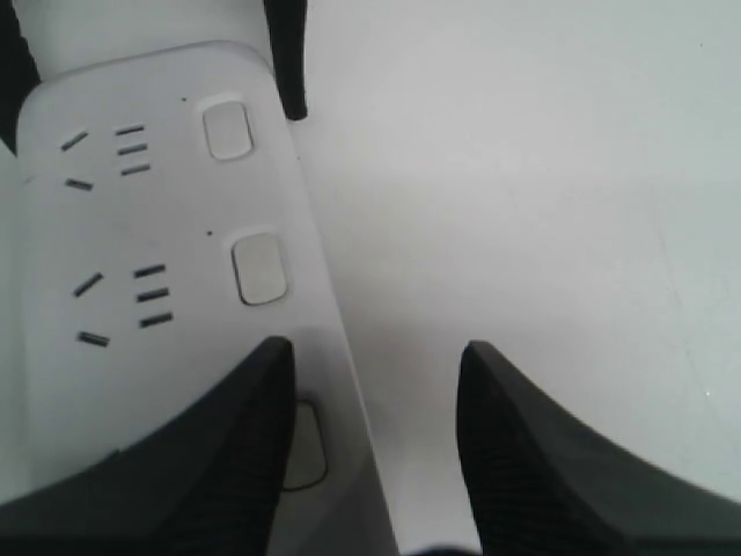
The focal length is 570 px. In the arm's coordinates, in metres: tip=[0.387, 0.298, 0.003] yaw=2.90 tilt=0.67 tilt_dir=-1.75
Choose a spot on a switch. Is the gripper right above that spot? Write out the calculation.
Switch: at (307, 445)
Spot straight below the gripper: (377, 416)
Gap right in the picture ≈ -0.014 m
Gap up in the picture ≈ -0.007 m
Picture right, in the arm's axes = (cos(yaw), sin(yaw)) = (cos(2.90), sin(2.90)) = (-0.971, 0.239)
Picture up, in the arm's axes = (-sin(yaw), cos(yaw)) = (-0.239, -0.971)
Move = gap right × picture right + gap up × picture up = -0.014 × (-0.971, 0.239) + (-0.007) × (-0.239, -0.971) = (0.015, 0.003) m
Goal = tip + move = (0.387, 0.298) + (0.015, 0.003) = (0.402, 0.301) m
Length of the move = √(0.015² + 0.003²) = 0.015 m
Lined up (within 0.02 m)? 0.015 < 0.02, so yes
